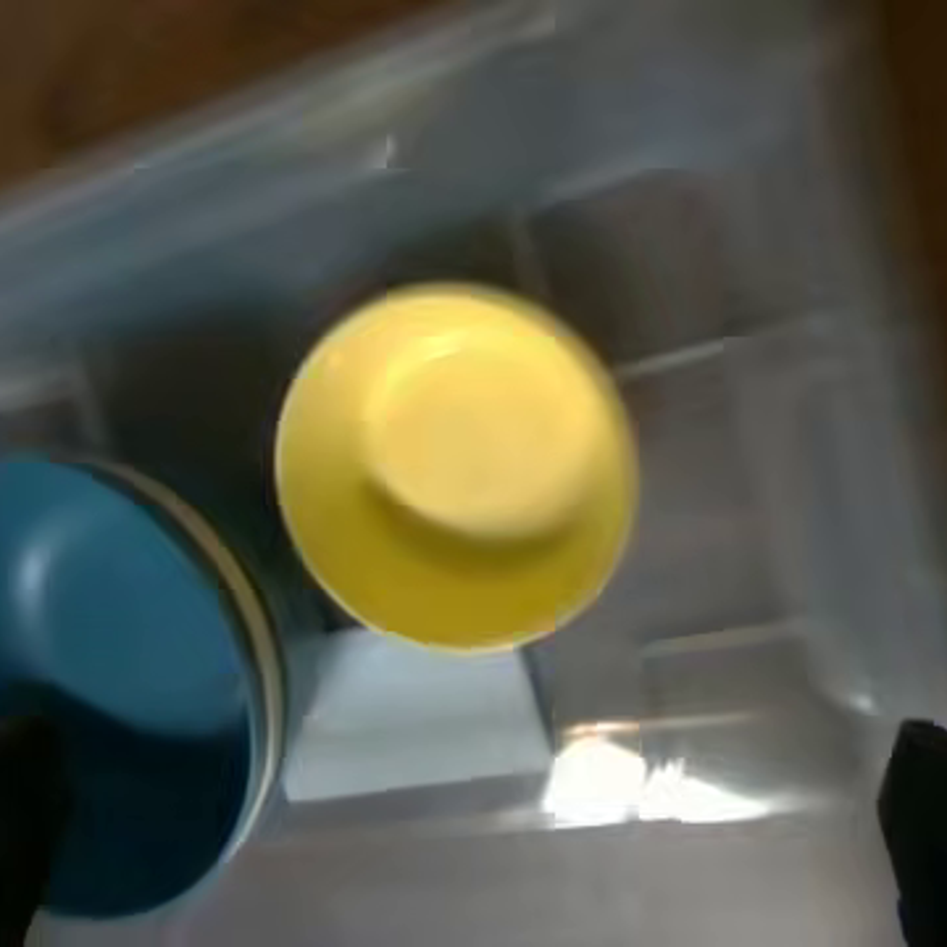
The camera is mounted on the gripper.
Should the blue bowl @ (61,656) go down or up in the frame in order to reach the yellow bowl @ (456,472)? Up.
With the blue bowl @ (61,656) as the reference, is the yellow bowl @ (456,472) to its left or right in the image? Right.
